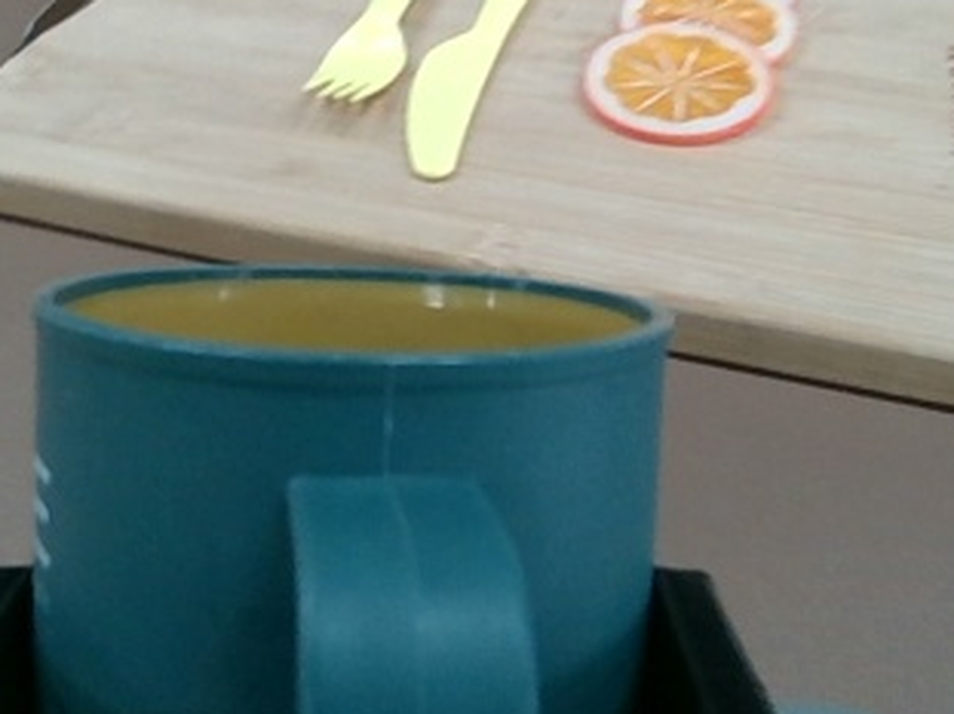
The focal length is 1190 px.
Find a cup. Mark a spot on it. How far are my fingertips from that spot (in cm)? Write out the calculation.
Where the fingertips would meet: pixel (343, 655), depth ≈ 16.4 cm
Cup: pixel (348, 574), depth ≈ 10.3 cm
Forward = object depth − fingertip depth = 10.3 − 16.4 = -6.1 cm
Right of the fingertips ≈ 0.4 cm
Down from the fingertips ≈ -3.0 cm
Total distance = √(forward² + right² + down²) = √((-6.1)² + 0.4² + (-3.0)²) = 6.8 cm
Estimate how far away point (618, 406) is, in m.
0.126
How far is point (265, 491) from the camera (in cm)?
11.2
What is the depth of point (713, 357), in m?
0.296
